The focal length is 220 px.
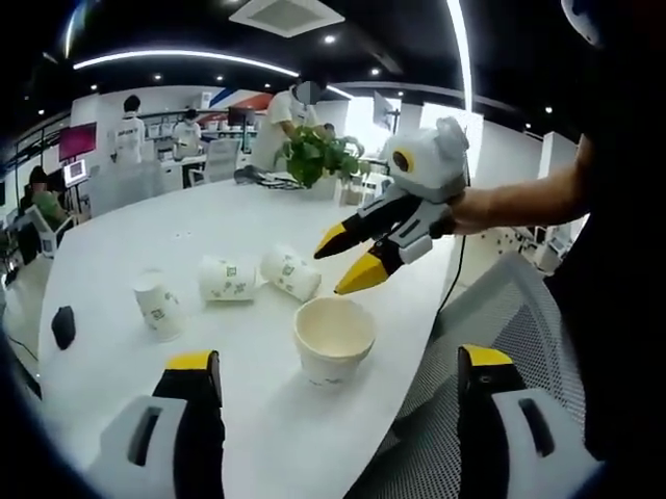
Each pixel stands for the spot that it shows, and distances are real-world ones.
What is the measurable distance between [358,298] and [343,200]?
621 mm

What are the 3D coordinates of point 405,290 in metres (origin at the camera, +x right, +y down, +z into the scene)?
(0.130, 0.081, 0.406)

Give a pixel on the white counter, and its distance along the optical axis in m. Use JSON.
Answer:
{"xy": [156, 224], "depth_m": 0.526}

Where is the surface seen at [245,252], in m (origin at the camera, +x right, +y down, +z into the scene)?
(-0.205, 0.008, 0.457)

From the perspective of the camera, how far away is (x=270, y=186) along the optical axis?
1034 mm

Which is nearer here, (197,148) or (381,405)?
(381,405)

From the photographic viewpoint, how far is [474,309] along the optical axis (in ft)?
0.961

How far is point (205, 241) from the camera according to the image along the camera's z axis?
1.556 ft

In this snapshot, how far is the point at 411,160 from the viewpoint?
0.186 meters

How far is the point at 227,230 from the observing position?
545mm

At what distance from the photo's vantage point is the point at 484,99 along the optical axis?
311.7cm

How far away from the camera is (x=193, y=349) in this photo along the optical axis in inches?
8.69

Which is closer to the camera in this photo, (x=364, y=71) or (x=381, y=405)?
(x=381, y=405)

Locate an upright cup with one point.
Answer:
(333, 339)

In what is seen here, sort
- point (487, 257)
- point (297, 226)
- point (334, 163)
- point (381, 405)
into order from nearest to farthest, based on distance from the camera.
point (381, 405), point (297, 226), point (334, 163), point (487, 257)

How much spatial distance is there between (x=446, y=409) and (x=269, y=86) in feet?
22.516

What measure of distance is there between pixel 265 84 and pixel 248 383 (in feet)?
21.841

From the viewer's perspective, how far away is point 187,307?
284 mm

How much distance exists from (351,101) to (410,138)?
6.500 m
